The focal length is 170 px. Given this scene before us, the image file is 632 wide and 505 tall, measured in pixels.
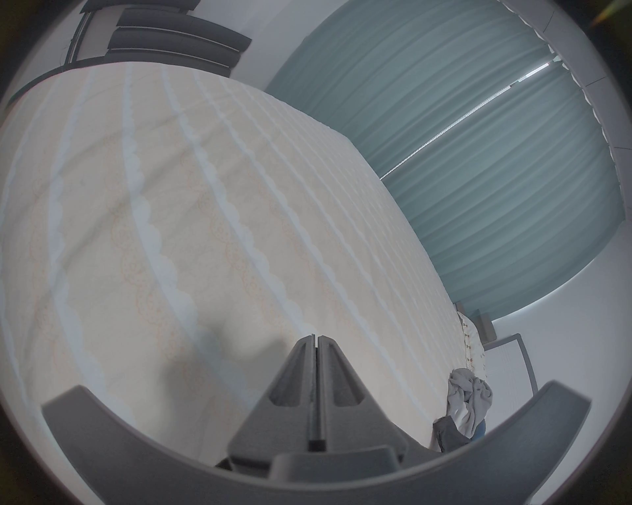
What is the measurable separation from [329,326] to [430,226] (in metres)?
1.442

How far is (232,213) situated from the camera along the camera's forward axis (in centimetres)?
15.7

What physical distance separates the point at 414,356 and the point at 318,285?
0.890 ft

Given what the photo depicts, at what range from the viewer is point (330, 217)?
28.4cm

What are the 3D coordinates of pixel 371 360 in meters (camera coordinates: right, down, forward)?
(0.073, 0.140, 0.193)

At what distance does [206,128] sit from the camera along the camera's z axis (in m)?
0.180

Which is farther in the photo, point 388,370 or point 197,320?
point 388,370

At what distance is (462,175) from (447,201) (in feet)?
0.797

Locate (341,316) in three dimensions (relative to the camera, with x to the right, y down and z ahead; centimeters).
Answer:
(3.2, 7.6, 19.6)

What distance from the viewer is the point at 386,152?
122.0 centimetres

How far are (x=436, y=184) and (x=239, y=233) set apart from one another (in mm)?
1492

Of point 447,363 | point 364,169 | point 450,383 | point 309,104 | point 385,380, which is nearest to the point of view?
point 385,380

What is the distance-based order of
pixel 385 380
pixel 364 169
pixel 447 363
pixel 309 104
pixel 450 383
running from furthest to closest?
pixel 309 104
pixel 364 169
pixel 447 363
pixel 450 383
pixel 385 380

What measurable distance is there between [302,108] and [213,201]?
1.968m

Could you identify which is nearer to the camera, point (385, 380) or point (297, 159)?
point (385, 380)

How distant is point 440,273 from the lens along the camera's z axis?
4.306ft

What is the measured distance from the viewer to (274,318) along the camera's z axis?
13.9cm

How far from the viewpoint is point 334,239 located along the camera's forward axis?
10.23 inches

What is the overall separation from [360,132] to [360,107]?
24.0 centimetres

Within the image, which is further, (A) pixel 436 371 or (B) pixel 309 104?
(B) pixel 309 104

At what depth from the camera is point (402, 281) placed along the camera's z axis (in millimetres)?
387

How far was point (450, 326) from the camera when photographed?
649mm

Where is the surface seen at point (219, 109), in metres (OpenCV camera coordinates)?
(-0.167, -0.249, 0.217)
